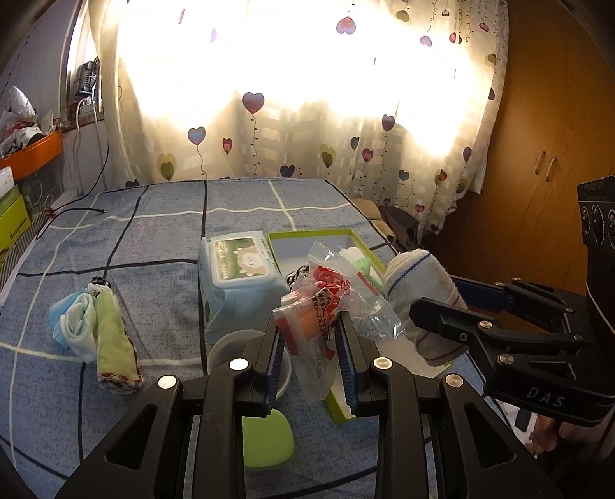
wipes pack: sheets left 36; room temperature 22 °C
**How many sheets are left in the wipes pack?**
The wipes pack has 36 sheets left.

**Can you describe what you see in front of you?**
I see a table or bed with a blue checked cover, holding a pack of wipes, rolled cloths, a green-edged white container and a round tub. Black gripper jaws hold a clear plastic bag with red markings, and another black arm on the right holds a whitish cloth item. Behind them are a bright curtain with a heart balloon pattern and a wooden cabinet.

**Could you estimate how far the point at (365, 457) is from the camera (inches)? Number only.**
6.3

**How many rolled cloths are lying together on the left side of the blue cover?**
Two

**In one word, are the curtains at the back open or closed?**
Closed

